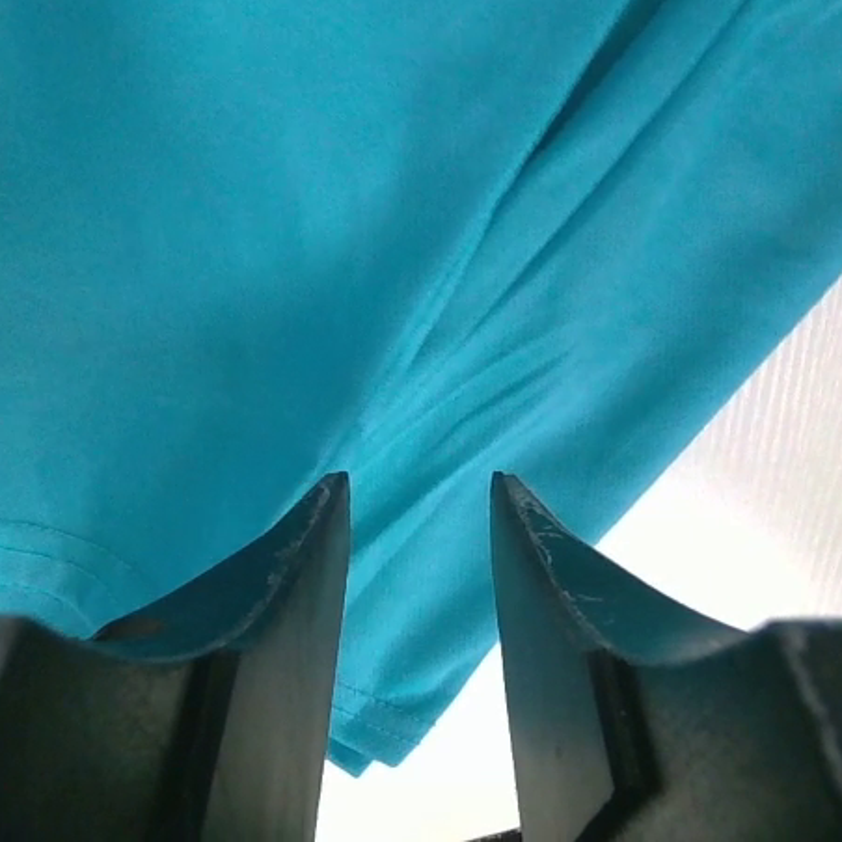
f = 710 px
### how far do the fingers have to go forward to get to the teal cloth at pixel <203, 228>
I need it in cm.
4.8

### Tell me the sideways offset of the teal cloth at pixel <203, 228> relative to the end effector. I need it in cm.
left 4.6

